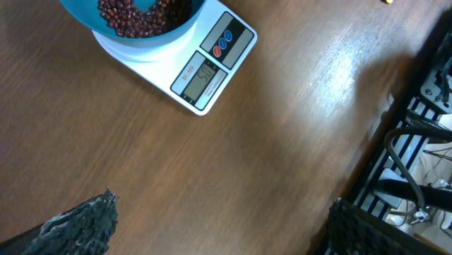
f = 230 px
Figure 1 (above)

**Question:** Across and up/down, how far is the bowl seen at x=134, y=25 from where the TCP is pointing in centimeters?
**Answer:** left by 11.7 / up by 6.1

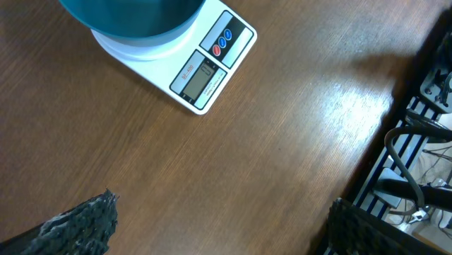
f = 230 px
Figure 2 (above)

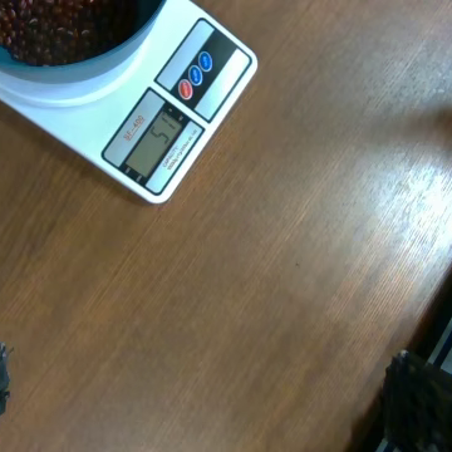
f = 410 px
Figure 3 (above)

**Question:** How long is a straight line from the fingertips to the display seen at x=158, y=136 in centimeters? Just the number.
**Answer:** 25.3

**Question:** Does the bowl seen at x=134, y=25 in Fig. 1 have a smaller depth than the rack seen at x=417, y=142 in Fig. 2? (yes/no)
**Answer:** Yes

